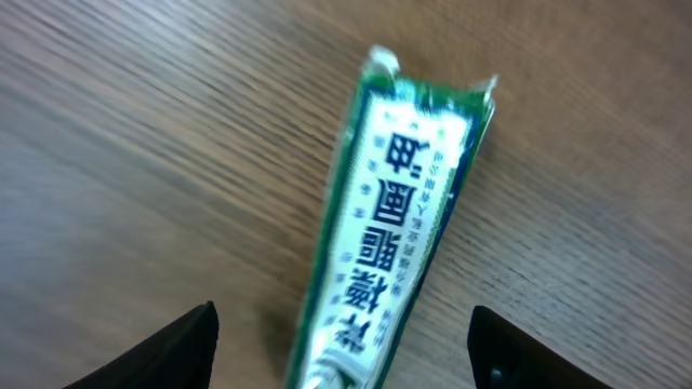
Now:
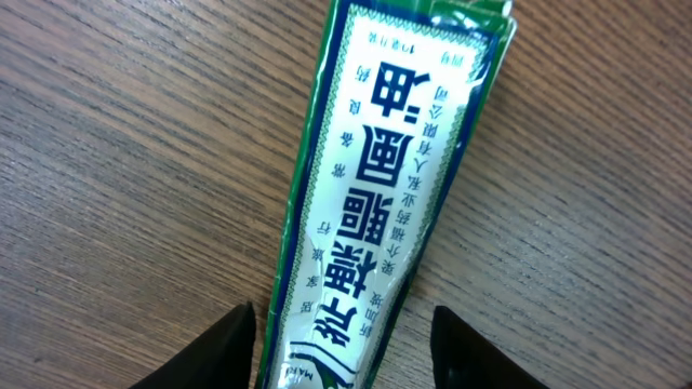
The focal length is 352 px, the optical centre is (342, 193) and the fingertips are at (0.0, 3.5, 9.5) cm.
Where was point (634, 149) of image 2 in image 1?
[603, 195]
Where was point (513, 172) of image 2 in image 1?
[501, 211]
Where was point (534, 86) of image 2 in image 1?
[517, 143]
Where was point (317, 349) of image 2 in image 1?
[336, 357]
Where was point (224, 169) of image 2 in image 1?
[260, 205]
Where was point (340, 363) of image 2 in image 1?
[355, 369]
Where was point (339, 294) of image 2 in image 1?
[356, 311]
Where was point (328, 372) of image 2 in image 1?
[344, 376]
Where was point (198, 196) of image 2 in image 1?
[237, 226]
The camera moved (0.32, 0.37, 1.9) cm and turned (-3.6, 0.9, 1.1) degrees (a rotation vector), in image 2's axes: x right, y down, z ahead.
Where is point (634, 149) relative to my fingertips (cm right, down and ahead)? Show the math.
Match in image 1: (603, 195)
Lens distortion: small
Corrected for the turn = (603, 195) rotated by (3.6, -0.9, -1.1) degrees = (595, 168)
Disparity in x = 595 - 634 = -39 px
Pixels from centre = 595 - 342 = 253 px
Depth = (focal length · move right - pixels from centre · move ahead) / disparity = (352 · 0.32 - 253 · 1.9) / (-39) = (112.64 - 480.7) / (-39) = -368.06 / (-39) = 9.4 cm
Right of the camera = (x - centre x) · depth / focal length = (634 - 342) · 9.4 / 352 = 7.8 cm
Down from the camera = (y - centre y) · depth / focal length = (149 - 193) · 9.4 / 352 = -1.2 cm
From the fingertips = (right, down, depth) - fingertips = (7.8, -1.2, 9.4) - (0.0, 3.5, 9.5) = (7.8, -4.7, -0.1) cm
If I closed now, would that point be between the fingertips? no
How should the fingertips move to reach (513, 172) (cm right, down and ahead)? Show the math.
Match in image 1: (501, 211)
Lens distortion: small
Corrected for the turn = (501, 211) rotated by (3.6, -0.9, -1.1) degrees = (494, 186)
Disparity in x = 494 - 513 = -19 px
Pixels from centre = 494 - 342 = 152 px
Depth = (focal length · move right - pixels from centre · move ahead) / disparity = (352 · 0.32 - 152 · 1.9) / (-19) = (112.64 - 288.8) / (-19) = -176.16 / (-19) = 9.3 cm
Right of the camera = (x - centre x) · depth / focal length = (513 - 342) · 9.3 / 352 = 4.5 cm
Down from the camera = (y - centre y) · depth / focal length = (172 - 193) · 9.3 / 352 = -0.6 cm
From the fingertips = (right, down, depth) - fingertips = (4.5, -0.6, 9.3) - (0.0, 3.5, 9.5) = (4.5, -4.1, -0.2) cm
If I closed now, would that point be between the fingertips? no
